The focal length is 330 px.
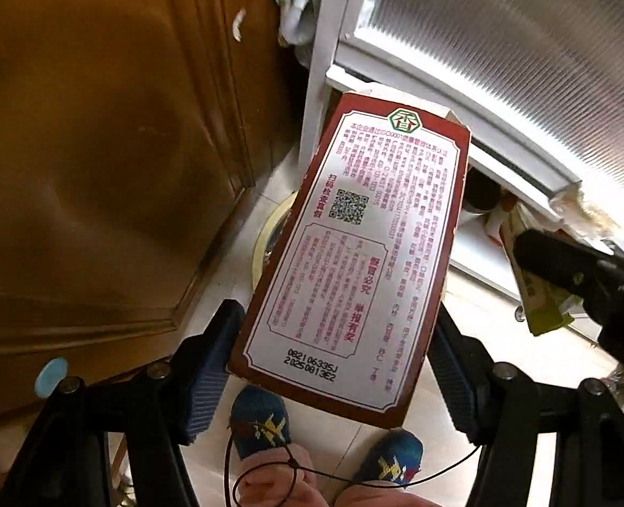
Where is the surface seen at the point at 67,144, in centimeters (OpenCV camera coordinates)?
(-14.9, -6.1, 15.2)

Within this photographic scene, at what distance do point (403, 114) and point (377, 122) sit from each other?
1.2cm

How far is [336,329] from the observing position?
0.11m

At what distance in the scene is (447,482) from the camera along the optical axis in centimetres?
62.4

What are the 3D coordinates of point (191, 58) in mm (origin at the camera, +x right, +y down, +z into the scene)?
(-95, -145, 209)

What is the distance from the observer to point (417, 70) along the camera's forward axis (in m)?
0.23

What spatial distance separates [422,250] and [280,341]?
0.06 m

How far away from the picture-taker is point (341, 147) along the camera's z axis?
12.6cm

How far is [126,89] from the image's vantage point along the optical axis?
0.17 meters

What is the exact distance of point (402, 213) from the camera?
0.12m

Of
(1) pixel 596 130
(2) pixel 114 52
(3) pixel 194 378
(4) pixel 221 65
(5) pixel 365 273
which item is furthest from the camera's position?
(4) pixel 221 65

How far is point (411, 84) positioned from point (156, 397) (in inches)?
10.64

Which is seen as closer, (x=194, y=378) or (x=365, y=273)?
(x=194, y=378)

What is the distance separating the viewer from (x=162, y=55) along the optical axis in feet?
0.58

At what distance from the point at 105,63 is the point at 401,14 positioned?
0.20 meters

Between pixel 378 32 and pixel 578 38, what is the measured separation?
15.4 cm

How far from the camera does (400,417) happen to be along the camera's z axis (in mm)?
95

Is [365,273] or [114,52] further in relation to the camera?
[114,52]

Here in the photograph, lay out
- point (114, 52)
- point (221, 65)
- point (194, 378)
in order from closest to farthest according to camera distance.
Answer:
point (194, 378), point (114, 52), point (221, 65)

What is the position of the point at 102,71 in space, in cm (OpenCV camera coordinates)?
(-12.4, -10.1, 14.2)

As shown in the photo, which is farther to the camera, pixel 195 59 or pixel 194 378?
pixel 195 59

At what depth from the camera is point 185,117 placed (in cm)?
26.0

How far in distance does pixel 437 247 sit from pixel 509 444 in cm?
7.1
